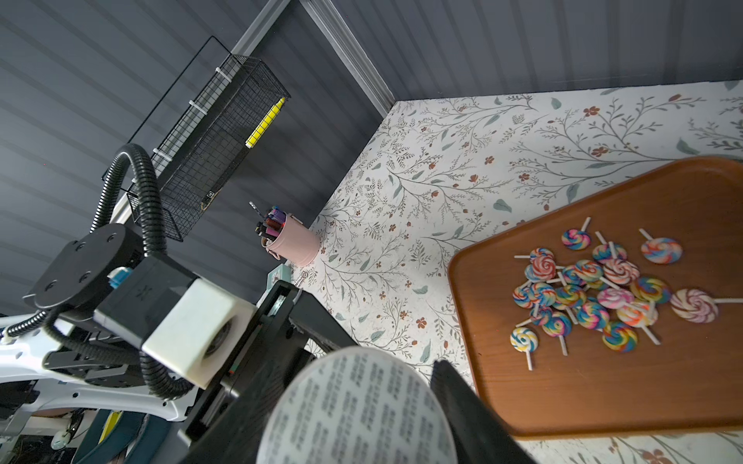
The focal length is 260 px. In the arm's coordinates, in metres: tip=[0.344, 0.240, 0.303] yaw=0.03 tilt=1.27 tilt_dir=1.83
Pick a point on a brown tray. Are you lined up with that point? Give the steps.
Brown tray: at (594, 392)
Going straight down, the gripper lands at: (530, 442)
Error right in the image ≈ 0.070 m
Error up in the image ≈ 0.033 m
Image right, in the arm's axes = (cos(yaw), sin(yaw)) = (cos(0.03), sin(0.03)) = (1.000, 0.030)
Image up, in the arm's axes = (-sin(yaw), cos(yaw)) = (-0.030, 1.000)
Move = error right × image right + error up × image up = 0.070 × (1.000, 0.030) + 0.033 × (-0.030, 1.000) = (0.069, 0.035) m
Goal = tip + move = (0.344, 0.240) + (0.069, 0.035) = (0.413, 0.275) m
Distance to move = √(0.069² + 0.035²) = 0.077 m
Lined up (within 0.02 m)? 0.077 ≥ 0.02, so no
